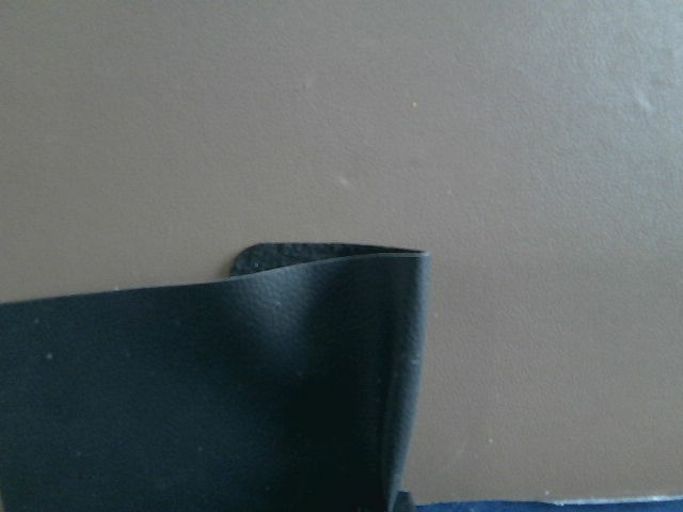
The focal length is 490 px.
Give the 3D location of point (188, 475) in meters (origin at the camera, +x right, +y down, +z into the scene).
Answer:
(-0.046, 0.066, 0.147)

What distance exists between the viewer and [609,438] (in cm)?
16.1

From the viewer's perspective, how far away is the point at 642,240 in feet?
0.50

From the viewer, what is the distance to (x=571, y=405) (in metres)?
0.16

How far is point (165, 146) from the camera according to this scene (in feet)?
0.48

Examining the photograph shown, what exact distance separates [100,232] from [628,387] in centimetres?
17.3

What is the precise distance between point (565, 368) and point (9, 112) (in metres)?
0.19

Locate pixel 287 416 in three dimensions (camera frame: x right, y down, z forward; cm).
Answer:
(-1.7, 4.9, 14.8)

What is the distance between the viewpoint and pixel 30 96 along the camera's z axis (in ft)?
0.47

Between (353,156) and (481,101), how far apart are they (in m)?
0.04

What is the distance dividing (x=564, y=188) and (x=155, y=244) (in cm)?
12.5

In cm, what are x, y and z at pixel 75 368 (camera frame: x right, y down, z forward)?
(-8.0, 3.4, 14.7)

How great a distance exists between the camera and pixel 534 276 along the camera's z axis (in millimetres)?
154

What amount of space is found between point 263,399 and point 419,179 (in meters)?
0.08

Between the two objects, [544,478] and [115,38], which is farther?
[544,478]

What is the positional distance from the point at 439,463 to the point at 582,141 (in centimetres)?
11.1

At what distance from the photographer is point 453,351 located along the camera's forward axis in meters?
0.16

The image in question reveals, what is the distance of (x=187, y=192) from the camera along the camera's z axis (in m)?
0.15

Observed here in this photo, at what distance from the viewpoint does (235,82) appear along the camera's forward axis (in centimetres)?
14.4
